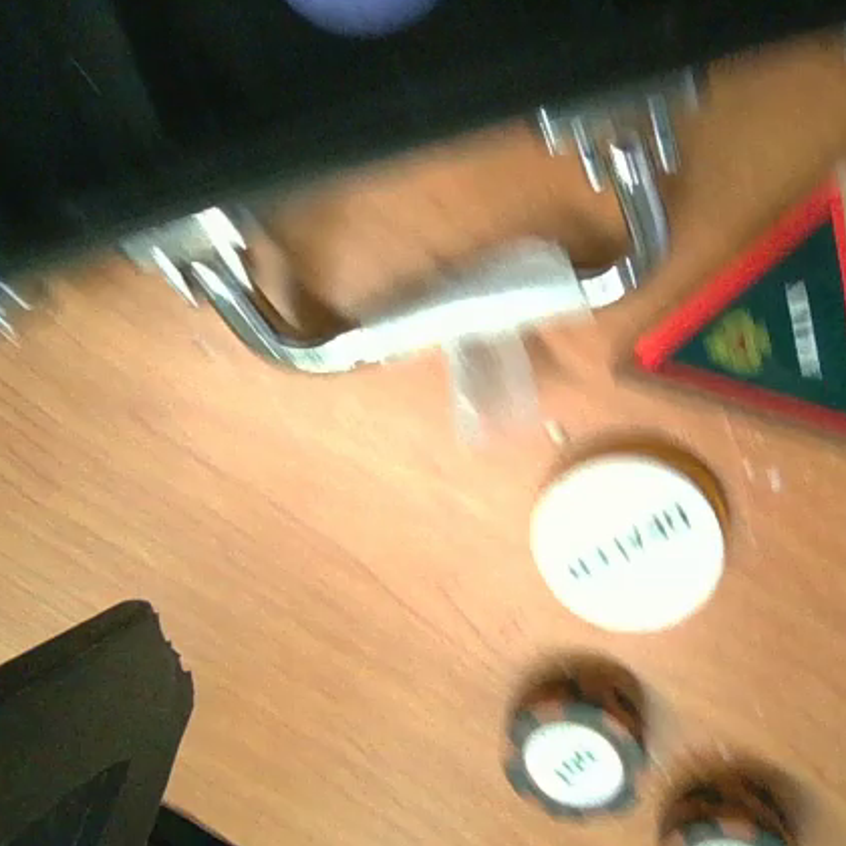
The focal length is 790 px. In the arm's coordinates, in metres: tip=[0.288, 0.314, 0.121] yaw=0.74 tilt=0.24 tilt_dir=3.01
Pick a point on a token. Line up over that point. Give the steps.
Token: at (780, 335)
Spot straight below the gripper: (618, 392)
Error right in the image ≈ 0.037 m
Error up in the image ≈ 0.017 m
Image right, in the arm's axes = (cos(yaw), sin(yaw)) = (cos(0.74), sin(0.74)) = (0.738, 0.674)
Image up, in the arm's axes = (-sin(yaw), cos(yaw)) = (-0.674, 0.738)
Move = error right * image right + error up * image up = 0.037 * (0.738, 0.674) + 0.017 * (-0.674, 0.738) = (0.016, 0.037) m
Goal = tip + move = (0.288, 0.314) + (0.016, 0.037) = (0.304, 0.351) m
Length of the move = sqrt(0.016^2 + 0.037^2) = 0.040 m
Already lined up (within 0.02 m)? 0.040 >= 0.02, so no
